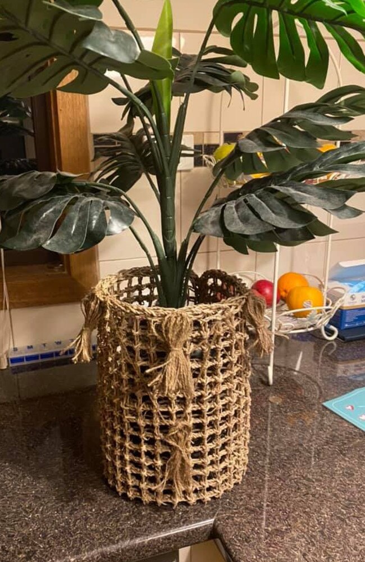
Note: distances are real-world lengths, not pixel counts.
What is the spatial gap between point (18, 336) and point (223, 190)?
597 millimetres

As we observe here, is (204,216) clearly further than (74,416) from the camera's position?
No

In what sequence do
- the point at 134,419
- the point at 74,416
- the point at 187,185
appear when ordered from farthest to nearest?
1. the point at 187,185
2. the point at 74,416
3. the point at 134,419

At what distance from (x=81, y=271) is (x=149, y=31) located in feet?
1.79

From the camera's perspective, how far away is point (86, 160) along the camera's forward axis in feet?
3.65

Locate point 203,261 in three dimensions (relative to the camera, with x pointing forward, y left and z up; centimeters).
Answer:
(129, -5, 5)

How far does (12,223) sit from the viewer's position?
68 centimetres

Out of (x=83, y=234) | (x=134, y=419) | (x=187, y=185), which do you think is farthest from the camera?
(x=187, y=185)

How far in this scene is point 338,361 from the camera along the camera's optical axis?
1198 millimetres

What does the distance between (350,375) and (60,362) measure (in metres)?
0.67

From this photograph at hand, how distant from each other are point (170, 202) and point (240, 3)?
0.95 feet

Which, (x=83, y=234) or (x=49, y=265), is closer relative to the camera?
(x=83, y=234)

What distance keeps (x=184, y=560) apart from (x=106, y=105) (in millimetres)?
897

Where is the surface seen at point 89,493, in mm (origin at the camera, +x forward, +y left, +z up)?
(778, 143, -327)

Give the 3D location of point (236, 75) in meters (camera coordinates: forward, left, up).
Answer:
(0.83, -0.09, 0.34)

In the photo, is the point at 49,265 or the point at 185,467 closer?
the point at 185,467

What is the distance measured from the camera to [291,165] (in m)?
0.78

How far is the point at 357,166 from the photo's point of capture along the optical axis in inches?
25.7

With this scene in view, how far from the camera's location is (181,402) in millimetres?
703

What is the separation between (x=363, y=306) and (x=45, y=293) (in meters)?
0.81

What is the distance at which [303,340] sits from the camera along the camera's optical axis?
4.31 ft

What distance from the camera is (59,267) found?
4.00 ft

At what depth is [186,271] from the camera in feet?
2.51
